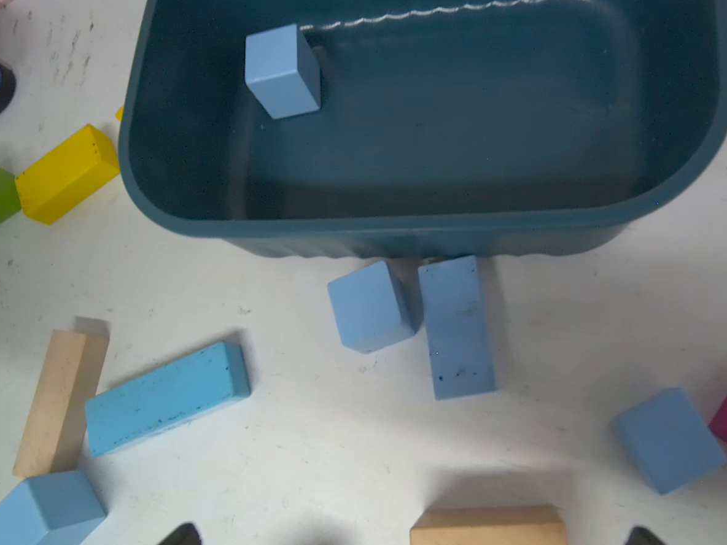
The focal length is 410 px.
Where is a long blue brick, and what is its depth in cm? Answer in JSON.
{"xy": [452, 288], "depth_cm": 19.6}
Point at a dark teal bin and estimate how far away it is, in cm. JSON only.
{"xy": [530, 78], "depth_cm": 22.2}
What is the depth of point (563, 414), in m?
0.189
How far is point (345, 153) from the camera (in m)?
0.233
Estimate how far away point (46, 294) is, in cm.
25.8
